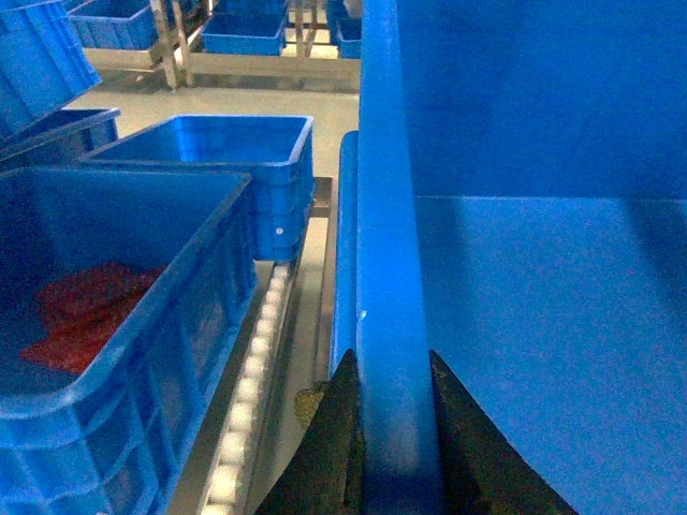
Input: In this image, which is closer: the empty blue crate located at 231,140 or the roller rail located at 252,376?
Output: The roller rail
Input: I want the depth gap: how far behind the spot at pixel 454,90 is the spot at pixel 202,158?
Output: About 76.3 cm
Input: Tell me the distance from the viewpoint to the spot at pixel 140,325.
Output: About 28.2 cm
